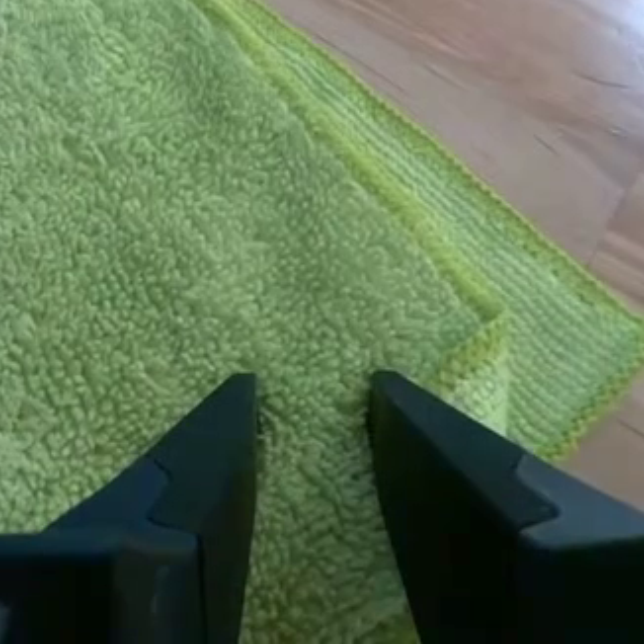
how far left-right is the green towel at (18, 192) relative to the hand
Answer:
5.8 centimetres left.
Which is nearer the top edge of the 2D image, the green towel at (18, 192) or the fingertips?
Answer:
The green towel at (18, 192).
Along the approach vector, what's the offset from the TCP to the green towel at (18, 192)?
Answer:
3.0 centimetres.
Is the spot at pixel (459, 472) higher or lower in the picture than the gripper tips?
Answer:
Lower.
